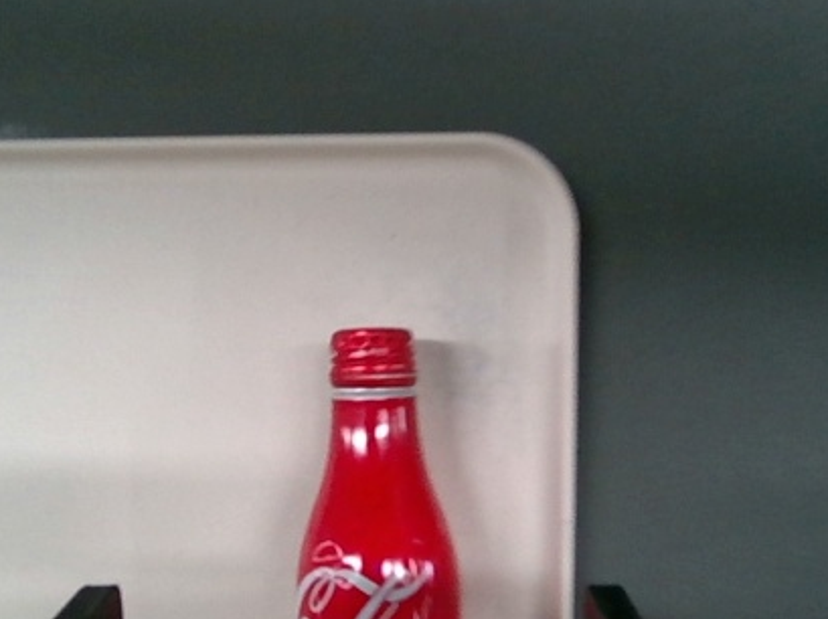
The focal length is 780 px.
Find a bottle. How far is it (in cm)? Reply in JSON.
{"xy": [375, 575], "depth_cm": 23.9}
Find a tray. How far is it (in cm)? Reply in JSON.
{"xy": [43, 352], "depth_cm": 30.5}
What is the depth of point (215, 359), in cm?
29.7
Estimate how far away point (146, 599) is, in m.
0.293
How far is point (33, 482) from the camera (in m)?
0.302
